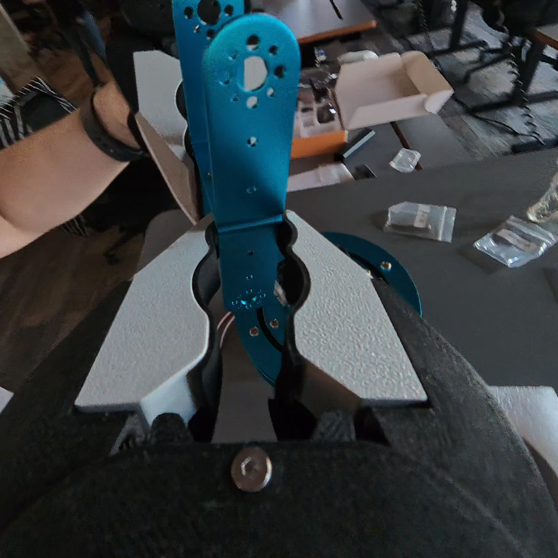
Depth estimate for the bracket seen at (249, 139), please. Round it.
9 cm
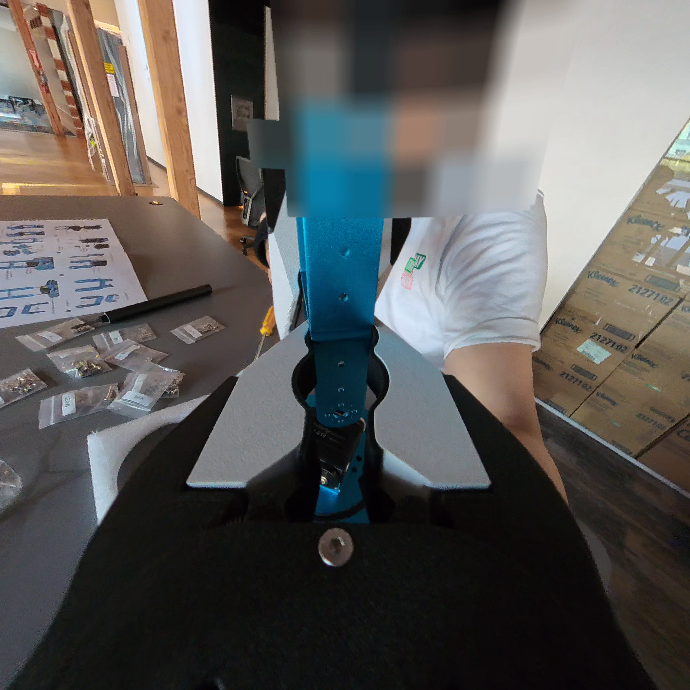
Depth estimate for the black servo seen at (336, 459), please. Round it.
18 cm
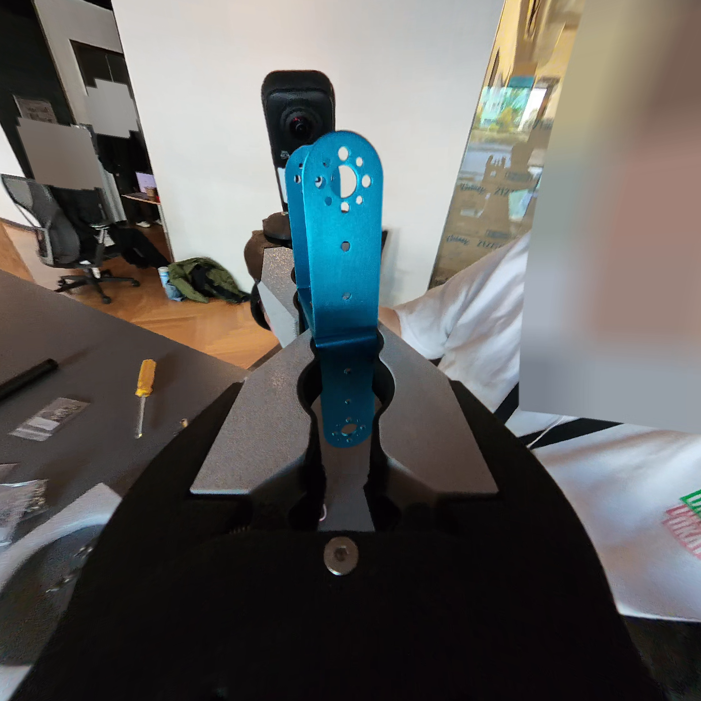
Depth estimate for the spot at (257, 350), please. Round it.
242 cm
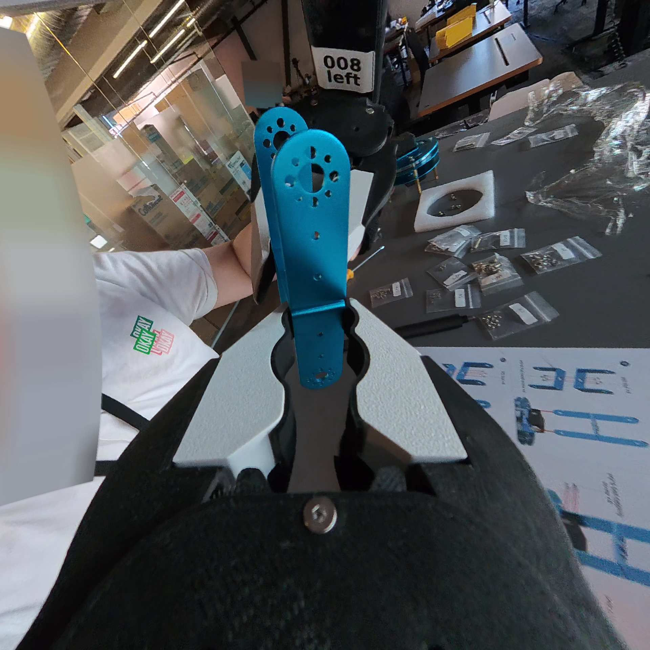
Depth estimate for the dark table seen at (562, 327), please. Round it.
27 cm
